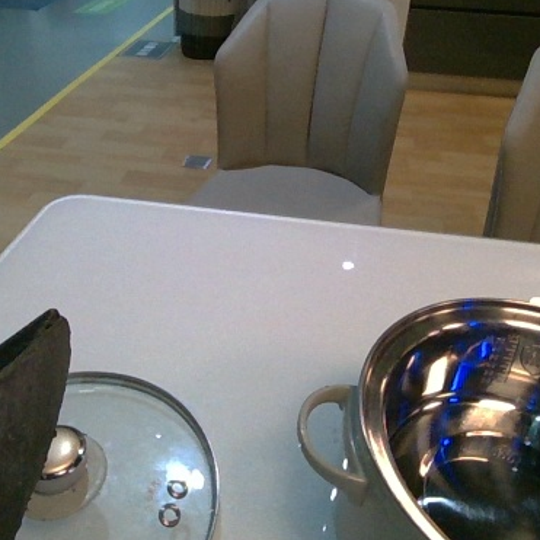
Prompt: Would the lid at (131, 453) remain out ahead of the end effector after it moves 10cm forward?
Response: yes

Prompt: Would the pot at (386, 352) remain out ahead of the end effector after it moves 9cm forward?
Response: yes

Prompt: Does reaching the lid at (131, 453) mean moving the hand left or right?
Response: left

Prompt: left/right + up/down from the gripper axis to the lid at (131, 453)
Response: left 10.9cm, down 34.0cm

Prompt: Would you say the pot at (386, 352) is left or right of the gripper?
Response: right

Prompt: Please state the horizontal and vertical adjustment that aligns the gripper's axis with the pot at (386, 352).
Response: right 8.4cm, down 21.7cm

